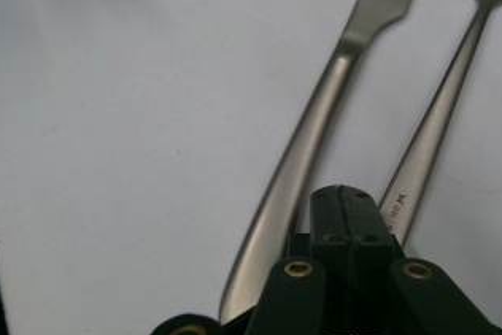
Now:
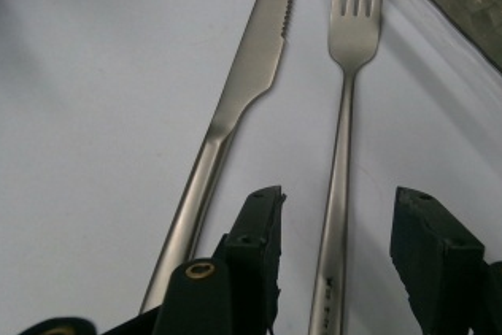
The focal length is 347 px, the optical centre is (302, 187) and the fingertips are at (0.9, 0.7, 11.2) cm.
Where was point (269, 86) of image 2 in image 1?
[402, 12]
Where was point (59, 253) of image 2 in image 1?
[146, 169]
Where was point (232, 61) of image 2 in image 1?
out of view
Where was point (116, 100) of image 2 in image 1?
[227, 17]
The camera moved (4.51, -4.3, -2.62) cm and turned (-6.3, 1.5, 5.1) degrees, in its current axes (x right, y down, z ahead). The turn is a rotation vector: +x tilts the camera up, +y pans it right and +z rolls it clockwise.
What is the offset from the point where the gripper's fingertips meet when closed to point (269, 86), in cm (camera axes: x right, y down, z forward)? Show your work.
Same point in image 1: (402, 12)
Lens distortion: small
Corrected for the turn = (402, 12) rotated by (6.3, -1.5, -5.1) degrees = (380, -46)
Shift in y = -46 - 86 = -132 px
Pixels from centre = -46 - 187 = -233 px
Depth = (focal length × move down - pixels from centre × move ahead) / shift = (347 × (-4.3) - (-233) × (-2.62)) / (-132) = (-1492.1 - 610.46) / (-132) = -2102.56 / (-132) = 15.9 cm
Right of the camera = (x - centre x) × depth / focal length = (269 - 302) × 15.9 / 347 = -1.5 cm
Down from the camera = (y - centre y) × depth / focal length = (86 - 187) × 15.9 / 347 = -4.6 cm
Offset = (right, down, depth) - fingertips = (-1.5, -4.6, 15.9) - (0.9, 0.7, 11.2) = (-2.4, -5.3, 4.7) cm
Is that point where the fingertips would close? no
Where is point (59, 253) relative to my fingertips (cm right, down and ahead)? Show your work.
Same point in image 1: (146, 169)
Lens distortion: small
Corrected for the turn = (146, 169) rotated by (6.3, -1.5, -5.1) degrees = (131, 145)
Shift in y = 145 - 253 = -108 px
Pixels from centre = 145 - 187 = -42 px
Depth = (focal length × move down - pixels from centre × move ahead) / shift = (347 × (-4.3) - (-42) × (-2.62)) / (-108) = (-1492.1 - 110.04) / (-108) = -1602.14 / (-108) = 14.8 cm
Right of the camera = (x - centre x) × depth / focal length = (59 - 302) × 14.8 / 347 = -10.4 cm
Down from the camera = (y - centre y) × depth / focal length = (253 - 187) × 14.8 / 347 = 2.8 cm
Offset = (right, down, depth) - fingertips = (-10.4, 2.8, 14.8) - (0.9, 0.7, 11.2) = (-11.3, 2.1, 3.6) cm
Is that point where the fingertips would close? no
